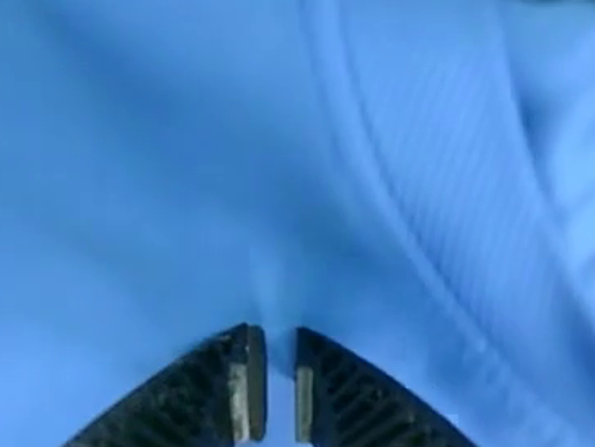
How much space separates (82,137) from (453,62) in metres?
0.063

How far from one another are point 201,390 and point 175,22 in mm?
57

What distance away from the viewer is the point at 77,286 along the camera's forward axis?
0.132 m

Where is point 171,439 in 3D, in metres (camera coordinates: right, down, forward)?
(-0.017, 0.029, 0.098)

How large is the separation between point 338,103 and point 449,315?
0.138 feet

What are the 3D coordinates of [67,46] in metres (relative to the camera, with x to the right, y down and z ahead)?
(-0.037, -0.028, 0.119)

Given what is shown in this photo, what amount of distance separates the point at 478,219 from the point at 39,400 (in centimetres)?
8.4

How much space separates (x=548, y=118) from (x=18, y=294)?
0.313 ft

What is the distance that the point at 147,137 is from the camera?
0.124 meters

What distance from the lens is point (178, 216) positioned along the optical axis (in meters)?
0.129

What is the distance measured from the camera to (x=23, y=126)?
4.87 inches

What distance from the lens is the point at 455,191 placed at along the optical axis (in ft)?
0.398

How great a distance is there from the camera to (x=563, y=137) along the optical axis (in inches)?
4.75

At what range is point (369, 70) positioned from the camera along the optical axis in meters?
0.118

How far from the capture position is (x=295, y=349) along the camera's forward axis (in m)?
0.130

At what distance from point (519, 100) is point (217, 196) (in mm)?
53

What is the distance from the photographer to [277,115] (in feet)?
0.392

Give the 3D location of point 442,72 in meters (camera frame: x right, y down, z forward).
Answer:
(0.023, -0.024, 0.118)
